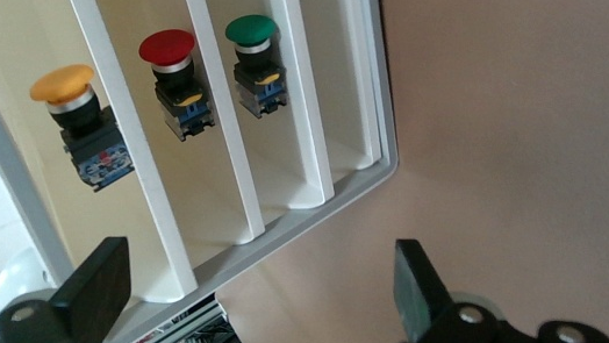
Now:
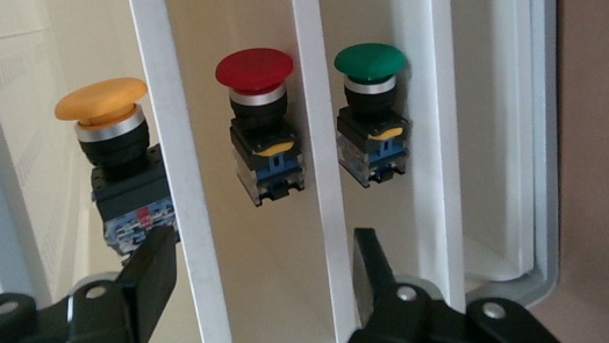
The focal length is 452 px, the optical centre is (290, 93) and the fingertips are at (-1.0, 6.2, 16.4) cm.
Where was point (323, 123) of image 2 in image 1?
[219, 80]
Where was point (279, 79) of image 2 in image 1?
[185, 52]
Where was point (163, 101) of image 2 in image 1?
[110, 81]
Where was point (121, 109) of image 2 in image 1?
[78, 89]
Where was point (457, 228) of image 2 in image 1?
[321, 138]
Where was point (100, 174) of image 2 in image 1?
[68, 134]
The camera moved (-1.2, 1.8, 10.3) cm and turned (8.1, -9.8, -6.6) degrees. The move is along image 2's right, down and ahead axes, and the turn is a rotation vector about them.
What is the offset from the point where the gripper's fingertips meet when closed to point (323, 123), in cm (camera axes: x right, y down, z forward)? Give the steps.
Match in image 1: (219, 80)
Lens distortion: small
Without the rotation = (219, 80) rotated by (-8.1, 9.8, 6.6) degrees = (295, 140)
Disparity in x = 295 - 323 = -28 px
Pixels from centre = 295 - 290 = 5 px
Depth = (focal length · move right - pixels from centre · move ahead) / disparity = (452 · (-1.2) - 5 · 10.3) / (-28) = (-542.4 - 51.5) / (-28) = -593.9 / (-28) = 21.2 cm
Right of the camera = (x - centre x) · depth / focal length = (323 - 290) · 21.2 / 452 = 1.5 cm
Down from the camera = (y - centre y) · depth / focal length = (123 - 93) · 21.2 / 452 = 1.4 cm
From the fingertips = (right, down, depth) - fingertips = (1.5, 1.4, 21.2) - (-1.0, 6.2, 16.4) = (2.5, -4.8, 4.8) cm
Between the fingers? no
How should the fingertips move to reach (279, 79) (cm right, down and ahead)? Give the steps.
Match in image 1: (185, 52)
Lens distortion: small
Without the rotation = (185, 52) rotated by (-8.1, 9.8, 6.6) degrees = (266, 109)
Disparity in y = 109 - 79 = 30 px
Pixels from centre = 109 - 93 = 16 px
Depth = (focal length · move down - pixels from centre · move ahead) / disparity = (452 · 1.8 - 16 · 10.3) / 30 = (813.6 - 164.8) / 30 = 648.8 / 30 = 21.6 cm
Right of the camera = (x - centre x) · depth / focal length = (279 - 290) · 21.6 / 452 = -0.5 cm
Down from the camera = (y - centre y) · depth / focal length = (79 - 93) · 21.6 / 452 = -0.7 cm
From the fingertips = (right, down, depth) - fingertips = (-0.5, -0.7, 21.6) - (-1.0, 6.2, 16.4) = (0.5, -6.9, 5.2) cm
Between the fingers? no
